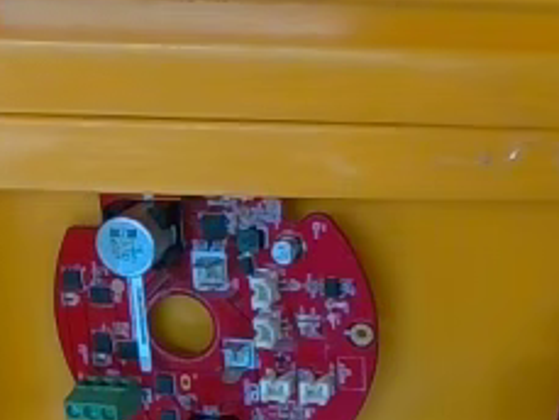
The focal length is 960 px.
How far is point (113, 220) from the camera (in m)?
0.239
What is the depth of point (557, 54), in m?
0.186
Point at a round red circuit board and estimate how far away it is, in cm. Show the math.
Position in the image: (289, 328)
Edge pixels: (58, 337), (375, 342)
Apparent span = √((375 - 58)² + (342 - 337)²) = 317 px
Real span ≈ 9.0 cm
Depth = focal length × real span / apparent span = 960 × 9.0 / 317 = 27.3 cm
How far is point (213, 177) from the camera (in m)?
0.192
